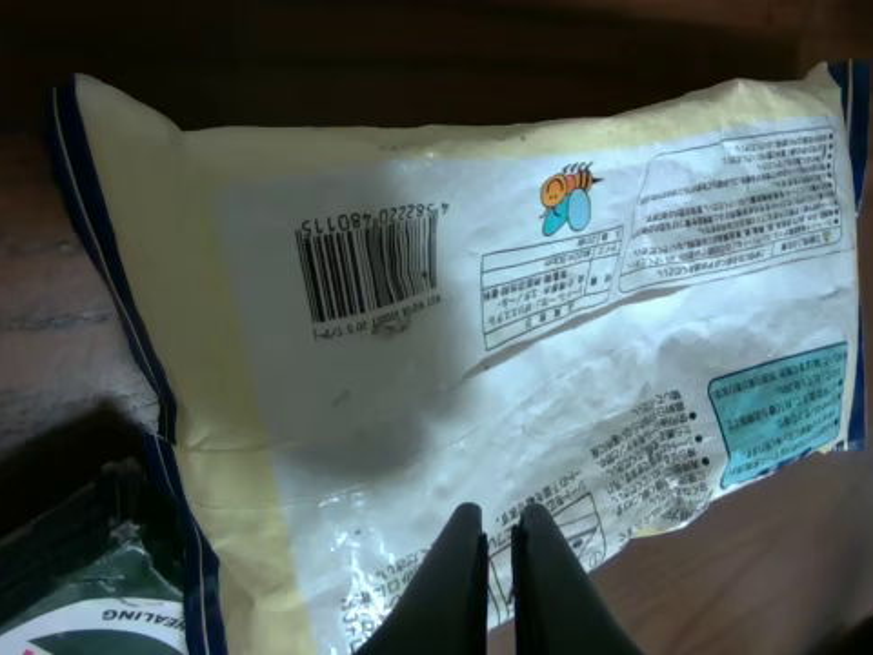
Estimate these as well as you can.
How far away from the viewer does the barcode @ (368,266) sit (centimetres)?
10.0 centimetres
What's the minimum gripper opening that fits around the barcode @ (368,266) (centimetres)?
1.4 centimetres
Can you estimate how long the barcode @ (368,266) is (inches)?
0.9 inches
